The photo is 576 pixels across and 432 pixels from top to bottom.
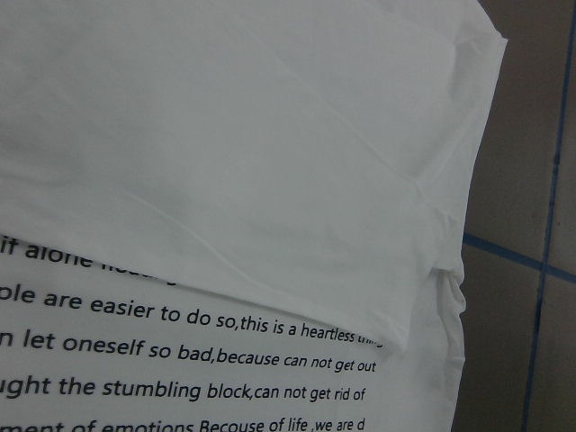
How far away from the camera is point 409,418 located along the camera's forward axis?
354 millimetres

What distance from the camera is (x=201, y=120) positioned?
0.844 feet

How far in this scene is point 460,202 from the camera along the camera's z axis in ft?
1.270

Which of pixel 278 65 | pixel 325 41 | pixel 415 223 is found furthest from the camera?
pixel 415 223

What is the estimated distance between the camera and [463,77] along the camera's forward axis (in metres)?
0.394

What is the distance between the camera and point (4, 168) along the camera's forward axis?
204 millimetres

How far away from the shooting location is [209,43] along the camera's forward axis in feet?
0.856

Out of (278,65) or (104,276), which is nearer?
(104,276)

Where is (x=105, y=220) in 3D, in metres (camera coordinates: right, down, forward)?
(-0.099, 0.001, 0.228)

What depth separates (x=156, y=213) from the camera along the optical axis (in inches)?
9.53

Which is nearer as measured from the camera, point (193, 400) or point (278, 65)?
point (193, 400)

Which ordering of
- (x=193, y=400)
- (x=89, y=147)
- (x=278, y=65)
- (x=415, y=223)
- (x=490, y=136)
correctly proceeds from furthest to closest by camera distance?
1. (x=490, y=136)
2. (x=415, y=223)
3. (x=278, y=65)
4. (x=193, y=400)
5. (x=89, y=147)

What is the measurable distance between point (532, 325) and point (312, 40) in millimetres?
384

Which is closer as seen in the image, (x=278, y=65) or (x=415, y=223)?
(x=278, y=65)

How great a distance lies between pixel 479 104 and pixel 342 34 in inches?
6.70

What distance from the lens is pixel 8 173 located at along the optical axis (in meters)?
0.204

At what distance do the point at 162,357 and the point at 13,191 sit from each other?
12.0 cm

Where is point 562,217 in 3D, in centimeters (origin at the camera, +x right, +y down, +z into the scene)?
(32.5, -0.1, 49.6)

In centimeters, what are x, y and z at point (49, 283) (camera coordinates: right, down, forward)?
(-12.2, 3.4, 21.4)

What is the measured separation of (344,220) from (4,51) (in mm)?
229

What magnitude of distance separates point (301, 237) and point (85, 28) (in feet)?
0.589

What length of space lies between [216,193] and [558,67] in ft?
1.524

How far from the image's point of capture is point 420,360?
0.360 m
